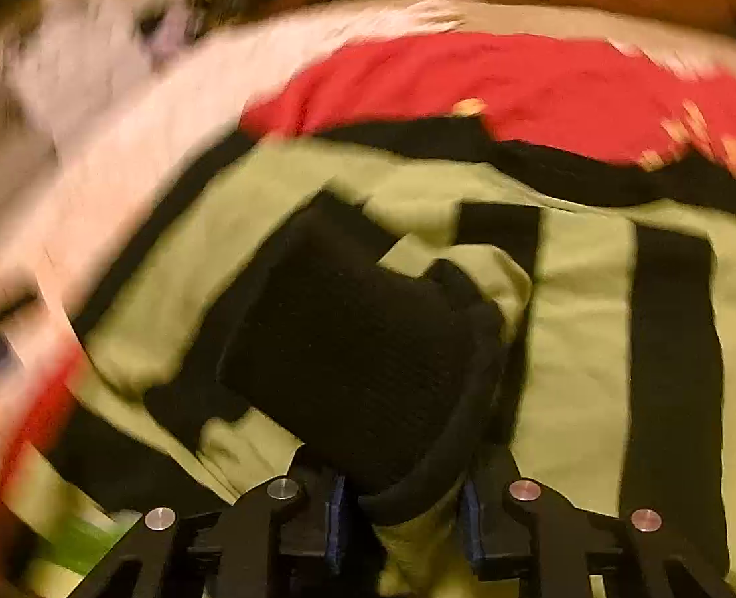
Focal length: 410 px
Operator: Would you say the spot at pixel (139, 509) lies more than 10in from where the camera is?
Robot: no
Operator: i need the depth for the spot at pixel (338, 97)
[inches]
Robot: 11.8in, roughly.
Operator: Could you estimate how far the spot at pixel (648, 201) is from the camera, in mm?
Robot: 170mm, roughly.
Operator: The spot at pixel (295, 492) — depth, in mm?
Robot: Roughly 78mm from the viewpoint.
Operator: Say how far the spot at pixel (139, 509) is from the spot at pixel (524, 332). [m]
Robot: Roughly 0.169m in a straight line.
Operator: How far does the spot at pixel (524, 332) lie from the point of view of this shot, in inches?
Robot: Somewhere near 6.0in.
